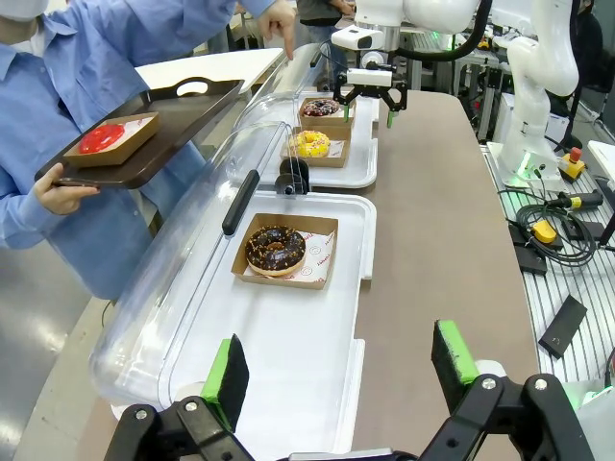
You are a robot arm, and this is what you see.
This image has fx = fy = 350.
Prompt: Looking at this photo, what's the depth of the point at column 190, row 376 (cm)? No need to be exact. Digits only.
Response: 40

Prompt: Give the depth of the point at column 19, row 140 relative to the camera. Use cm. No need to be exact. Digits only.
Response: 42

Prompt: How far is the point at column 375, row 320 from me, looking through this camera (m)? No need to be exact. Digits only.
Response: 0.49

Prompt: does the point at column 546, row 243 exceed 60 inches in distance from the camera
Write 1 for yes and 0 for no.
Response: 0

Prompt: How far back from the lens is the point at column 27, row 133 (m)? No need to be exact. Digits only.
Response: 0.43

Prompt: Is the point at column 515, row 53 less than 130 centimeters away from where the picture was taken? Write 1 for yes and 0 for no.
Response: 1

